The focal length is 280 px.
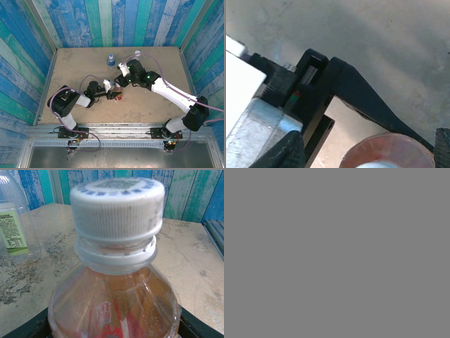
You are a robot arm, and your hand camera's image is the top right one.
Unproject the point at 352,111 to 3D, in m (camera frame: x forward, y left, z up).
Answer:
(0.330, -0.018, -0.031)

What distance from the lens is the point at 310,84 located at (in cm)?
17.2

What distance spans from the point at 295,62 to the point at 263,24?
0.268 ft

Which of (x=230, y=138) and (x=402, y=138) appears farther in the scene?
(x=402, y=138)

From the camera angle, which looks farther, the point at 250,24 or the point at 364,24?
the point at 250,24

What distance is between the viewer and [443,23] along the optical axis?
32.0 cm

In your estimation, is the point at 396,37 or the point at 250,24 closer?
the point at 396,37

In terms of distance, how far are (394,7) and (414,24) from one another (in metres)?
0.035

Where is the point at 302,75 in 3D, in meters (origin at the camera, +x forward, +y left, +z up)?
(0.175, 0.021, 0.006)

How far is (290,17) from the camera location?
392 millimetres

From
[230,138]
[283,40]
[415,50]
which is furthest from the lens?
[283,40]

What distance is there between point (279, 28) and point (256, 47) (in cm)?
4.0

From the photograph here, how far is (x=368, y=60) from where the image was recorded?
0.339 meters

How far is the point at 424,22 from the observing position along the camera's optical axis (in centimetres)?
32.7

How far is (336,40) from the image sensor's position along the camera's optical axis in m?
0.360

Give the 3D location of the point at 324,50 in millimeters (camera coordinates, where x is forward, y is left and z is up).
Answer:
(362, 17, 43)

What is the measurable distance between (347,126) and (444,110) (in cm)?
10.9

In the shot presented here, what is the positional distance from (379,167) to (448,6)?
0.266 meters

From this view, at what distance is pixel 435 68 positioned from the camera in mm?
311

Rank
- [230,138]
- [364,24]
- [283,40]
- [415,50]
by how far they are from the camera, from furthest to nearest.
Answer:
[283,40]
[364,24]
[415,50]
[230,138]

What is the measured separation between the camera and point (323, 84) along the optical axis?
0.556 ft

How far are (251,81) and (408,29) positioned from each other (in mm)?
250

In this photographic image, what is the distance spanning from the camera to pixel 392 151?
0.502ft
